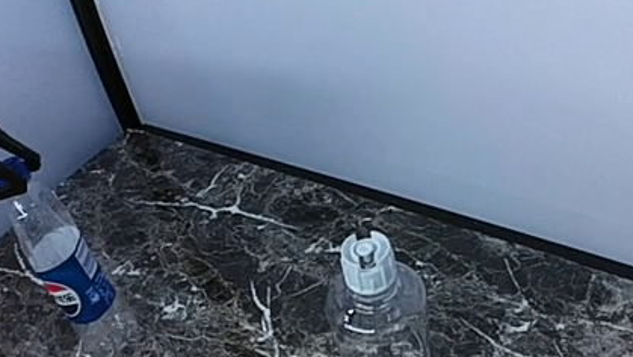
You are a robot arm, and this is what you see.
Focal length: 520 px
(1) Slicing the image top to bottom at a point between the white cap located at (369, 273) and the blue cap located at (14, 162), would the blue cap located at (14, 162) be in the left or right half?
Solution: left
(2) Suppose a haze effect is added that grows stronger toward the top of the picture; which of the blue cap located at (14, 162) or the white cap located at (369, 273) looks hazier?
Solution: the blue cap
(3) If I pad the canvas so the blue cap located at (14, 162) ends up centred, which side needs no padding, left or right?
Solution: right
